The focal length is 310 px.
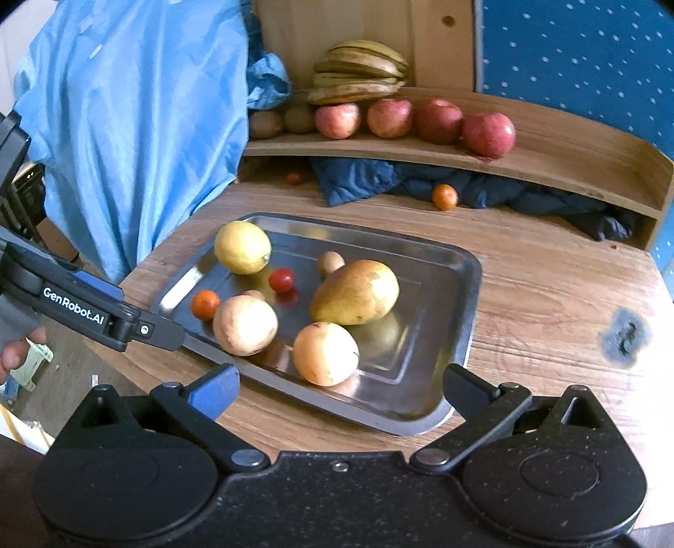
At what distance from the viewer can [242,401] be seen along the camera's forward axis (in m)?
0.228

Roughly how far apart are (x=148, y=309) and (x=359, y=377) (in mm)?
248

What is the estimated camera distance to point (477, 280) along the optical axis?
0.275 m

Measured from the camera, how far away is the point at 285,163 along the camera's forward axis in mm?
540

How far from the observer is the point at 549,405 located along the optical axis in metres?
0.075

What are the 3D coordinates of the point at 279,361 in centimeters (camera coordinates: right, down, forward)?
(-5.1, 5.8, 25.2)

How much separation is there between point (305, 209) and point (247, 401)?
10.93 inches

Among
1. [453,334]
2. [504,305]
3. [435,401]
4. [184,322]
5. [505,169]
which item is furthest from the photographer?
[505,169]

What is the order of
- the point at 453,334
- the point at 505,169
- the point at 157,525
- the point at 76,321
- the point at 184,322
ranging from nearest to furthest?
the point at 157,525 → the point at 76,321 → the point at 453,334 → the point at 184,322 → the point at 505,169

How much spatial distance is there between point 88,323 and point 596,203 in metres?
0.517

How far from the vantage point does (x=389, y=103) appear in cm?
36.9

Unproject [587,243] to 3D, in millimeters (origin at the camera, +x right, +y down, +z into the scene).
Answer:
(317, -61, 312)

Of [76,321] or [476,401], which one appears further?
[76,321]

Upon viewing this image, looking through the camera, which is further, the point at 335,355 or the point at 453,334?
the point at 453,334

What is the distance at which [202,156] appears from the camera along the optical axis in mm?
409

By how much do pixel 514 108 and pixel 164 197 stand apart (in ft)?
1.726

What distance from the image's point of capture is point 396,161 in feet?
1.275

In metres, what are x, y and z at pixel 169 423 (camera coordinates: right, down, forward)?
(-0.046, 0.035, 0.069)

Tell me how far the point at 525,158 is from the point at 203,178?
1.494 feet

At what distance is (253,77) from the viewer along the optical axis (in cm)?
40.7

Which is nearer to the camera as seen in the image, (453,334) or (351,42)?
(453,334)

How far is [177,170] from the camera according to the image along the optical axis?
40.5cm

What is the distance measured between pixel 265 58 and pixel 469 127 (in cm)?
33.5
